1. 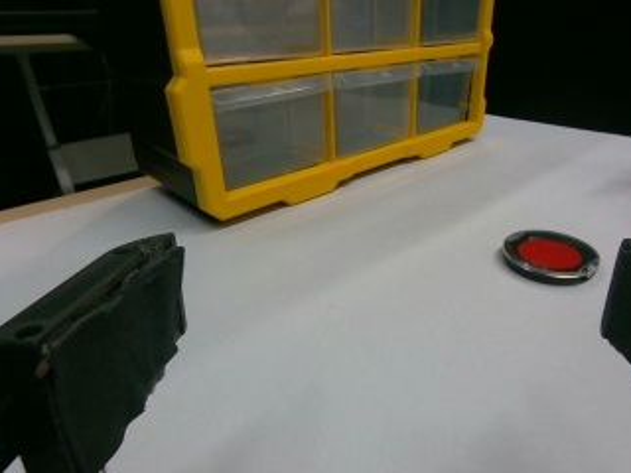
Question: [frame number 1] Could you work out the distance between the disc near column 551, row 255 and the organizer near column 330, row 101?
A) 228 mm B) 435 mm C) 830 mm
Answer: A

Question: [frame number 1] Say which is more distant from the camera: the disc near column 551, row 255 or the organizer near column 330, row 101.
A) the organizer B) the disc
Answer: A

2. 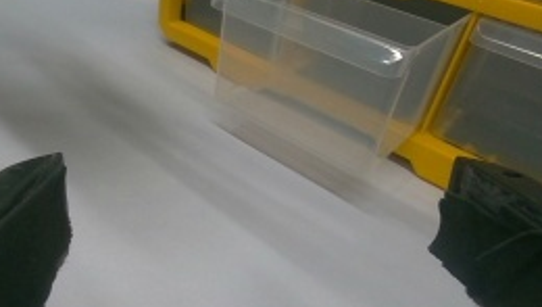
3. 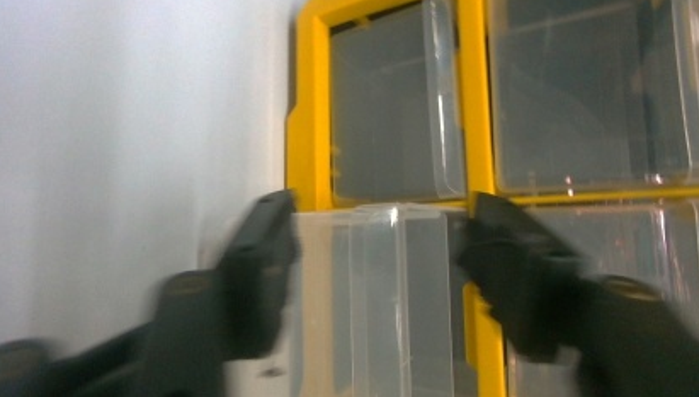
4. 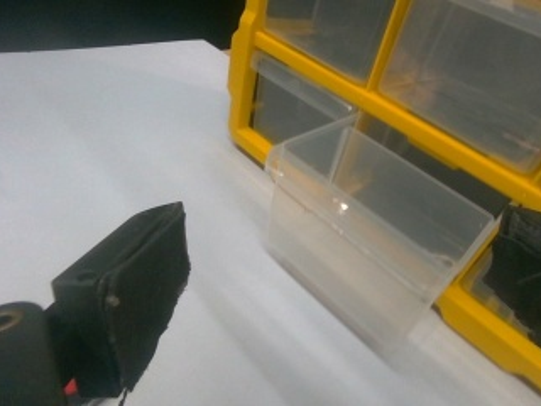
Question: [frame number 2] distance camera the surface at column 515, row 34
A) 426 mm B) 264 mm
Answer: B

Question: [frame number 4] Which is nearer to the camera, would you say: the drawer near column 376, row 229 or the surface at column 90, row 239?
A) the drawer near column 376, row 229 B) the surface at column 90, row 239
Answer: A

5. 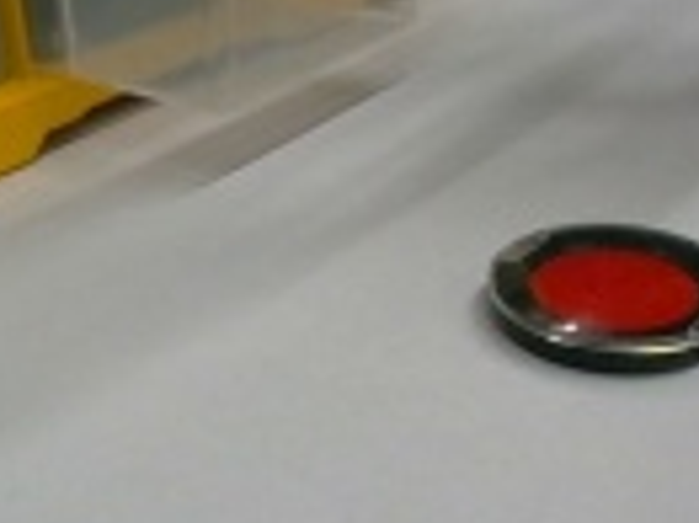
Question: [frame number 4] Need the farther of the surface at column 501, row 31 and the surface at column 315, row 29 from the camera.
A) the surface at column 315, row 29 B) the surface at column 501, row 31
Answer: A

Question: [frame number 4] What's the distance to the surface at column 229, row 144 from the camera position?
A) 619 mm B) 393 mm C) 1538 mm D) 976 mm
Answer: B

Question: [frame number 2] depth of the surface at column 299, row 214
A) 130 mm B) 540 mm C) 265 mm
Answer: C

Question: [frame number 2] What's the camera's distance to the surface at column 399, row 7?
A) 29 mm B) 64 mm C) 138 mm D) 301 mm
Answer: D

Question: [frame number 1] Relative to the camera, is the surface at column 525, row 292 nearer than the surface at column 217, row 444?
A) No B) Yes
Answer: A

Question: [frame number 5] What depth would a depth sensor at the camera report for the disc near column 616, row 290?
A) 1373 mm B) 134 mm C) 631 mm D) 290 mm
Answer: D

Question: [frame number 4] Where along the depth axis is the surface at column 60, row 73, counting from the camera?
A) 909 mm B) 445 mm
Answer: B

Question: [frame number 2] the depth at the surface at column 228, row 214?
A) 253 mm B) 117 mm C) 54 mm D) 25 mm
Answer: A

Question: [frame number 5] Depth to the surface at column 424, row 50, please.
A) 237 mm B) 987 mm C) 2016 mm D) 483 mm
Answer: D

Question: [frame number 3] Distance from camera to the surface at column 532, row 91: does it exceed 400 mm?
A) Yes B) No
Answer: B

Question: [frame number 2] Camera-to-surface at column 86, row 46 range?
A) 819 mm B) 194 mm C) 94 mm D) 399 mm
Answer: D

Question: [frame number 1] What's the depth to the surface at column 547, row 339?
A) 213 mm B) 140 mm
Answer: A

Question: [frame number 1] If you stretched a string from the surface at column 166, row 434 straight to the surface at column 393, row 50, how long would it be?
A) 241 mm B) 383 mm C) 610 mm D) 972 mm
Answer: B

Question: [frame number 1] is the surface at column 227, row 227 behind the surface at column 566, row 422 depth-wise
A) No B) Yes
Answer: B

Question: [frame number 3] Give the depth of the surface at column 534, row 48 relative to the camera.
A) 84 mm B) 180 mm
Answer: B

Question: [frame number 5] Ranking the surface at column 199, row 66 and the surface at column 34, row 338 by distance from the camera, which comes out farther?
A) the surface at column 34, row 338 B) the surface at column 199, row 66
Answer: B

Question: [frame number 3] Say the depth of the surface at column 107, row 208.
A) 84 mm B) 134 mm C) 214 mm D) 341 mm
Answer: B

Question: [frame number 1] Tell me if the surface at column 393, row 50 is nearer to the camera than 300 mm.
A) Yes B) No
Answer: B

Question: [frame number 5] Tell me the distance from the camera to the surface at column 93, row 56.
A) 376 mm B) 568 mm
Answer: A

